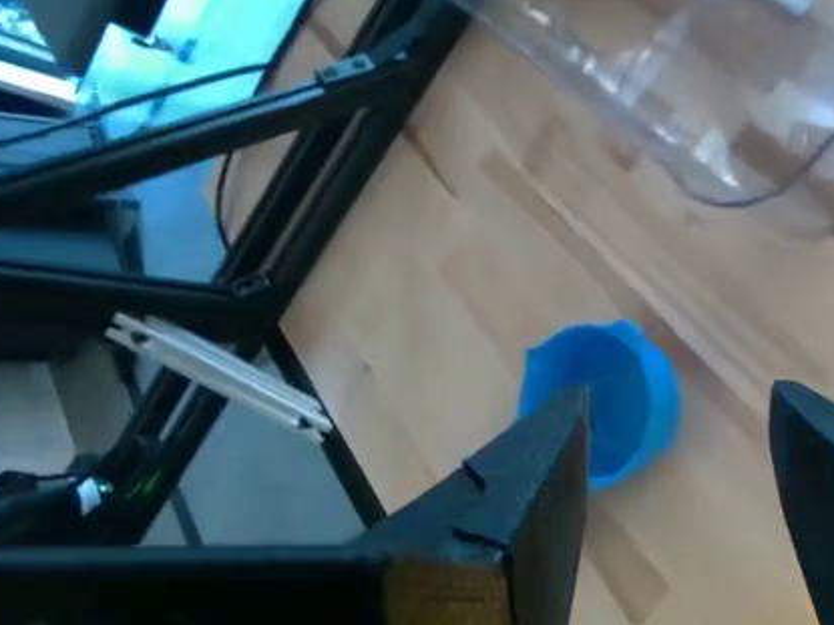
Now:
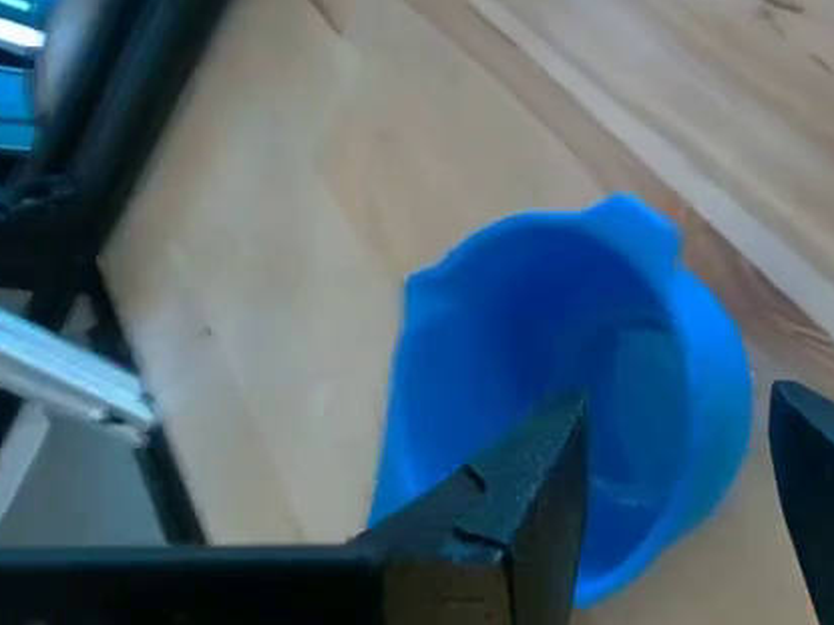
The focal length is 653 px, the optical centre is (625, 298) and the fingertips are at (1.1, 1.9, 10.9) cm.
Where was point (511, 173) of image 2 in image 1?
[565, 291]
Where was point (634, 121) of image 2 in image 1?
[627, 267]
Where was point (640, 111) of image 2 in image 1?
[630, 262]
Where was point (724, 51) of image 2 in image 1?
[669, 238]
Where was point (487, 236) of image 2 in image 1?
[571, 337]
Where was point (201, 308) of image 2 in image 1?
[363, 356]
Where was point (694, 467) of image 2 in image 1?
[652, 428]
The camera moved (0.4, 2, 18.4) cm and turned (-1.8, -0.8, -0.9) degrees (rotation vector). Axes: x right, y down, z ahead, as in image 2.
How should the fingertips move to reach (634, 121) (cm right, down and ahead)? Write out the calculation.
Match in image 1: (627, 267)
Lens distortion: small
Without the rotation = (627, 267) rotated by (1.8, 0.8, 0.9) degrees = (637, 247)
Parallax in y = 247 - 121 = 126 px
Pixels from centre = 247 - 298 = -51 px
Depth = (focal length × move down - pixels from centre × move ahead) / parallax = (653 × 2 - (-51) × 18.4) / 126 = (1306 - (-938.4)) / 126 = 2244.4 / 126 = 17.8 cm
Right of the camera = (x - centre x) × depth / focal length = (634 - 625) × 17.8 / 653 = 0.2 cm
Down from the camera = (y - centre y) × depth / focal length = (121 - 298) × 17.8 / 653 = -4.8 cm
From the fingertips = (right, down, depth) - fingertips = (0.2, -4.8, 17.8) - (1.1, 1.9, 10.9) = (-0.9, -6.7, 6.9) cm
Between the fingers? no
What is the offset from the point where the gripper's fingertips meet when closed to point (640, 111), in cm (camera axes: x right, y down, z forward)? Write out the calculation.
Match in image 1: (630, 262)
Lens distortion: small
Without the rotation = (630, 262) rotated by (1.8, 0.8, 0.9) degrees = (640, 242)
Parallax in y = 242 - 111 = 131 px
Pixels from centre = 242 - 298 = -56 px
Depth = (focal length × move down - pixels from centre × move ahead) / parallax = (653 × 2 - (-56) × 18.4) / 131 = (1306 - (-1030.4)) / 131 = 2336.4 / 131 = 17.8 cm
Right of the camera = (x - centre x) × depth / focal length = (640 - 625) × 17.8 / 653 = 0.4 cm
Down from the camera = (y - centre y) × depth / focal length = (111 - 298) × 17.8 / 653 = -5.1 cm
From the fingertips = (right, down, depth) - fingertips = (0.4, -5.1, 17.8) - (1.1, 1.9, 10.9) = (-0.7, -7.0, 6.9) cm
Between the fingers? no
